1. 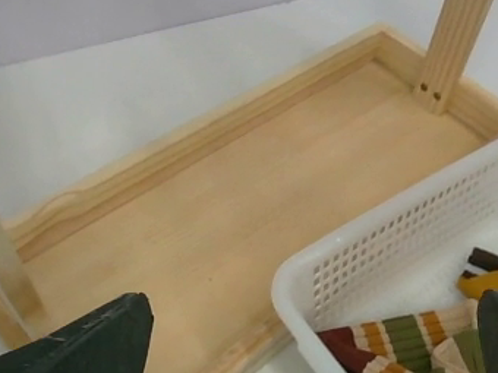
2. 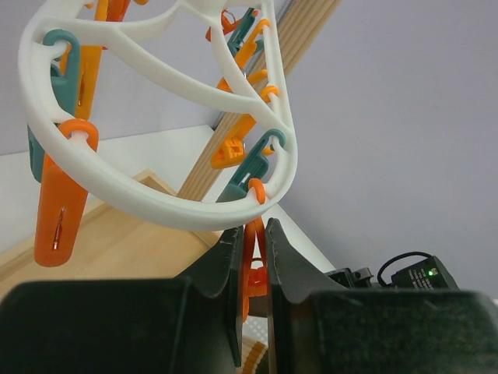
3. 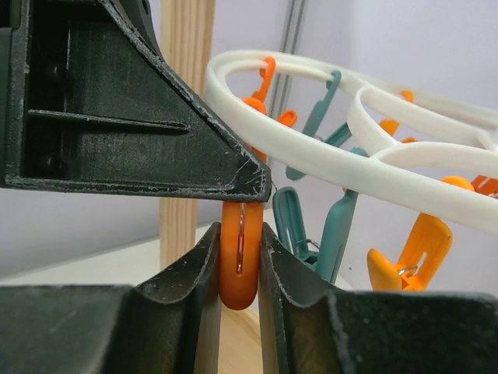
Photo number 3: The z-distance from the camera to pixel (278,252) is 4 inches.
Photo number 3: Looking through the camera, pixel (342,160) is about 4 inches away.
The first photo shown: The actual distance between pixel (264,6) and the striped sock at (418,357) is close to 22 inches.
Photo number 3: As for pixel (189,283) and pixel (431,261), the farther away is pixel (431,261).
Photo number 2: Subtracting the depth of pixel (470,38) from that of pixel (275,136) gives -18 inches.
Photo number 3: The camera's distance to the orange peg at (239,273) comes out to 4 inches.
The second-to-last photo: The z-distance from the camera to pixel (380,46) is 28 inches.
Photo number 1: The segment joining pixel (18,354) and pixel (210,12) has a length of 30 inches.
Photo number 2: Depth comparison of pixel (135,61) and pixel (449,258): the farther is pixel (449,258).
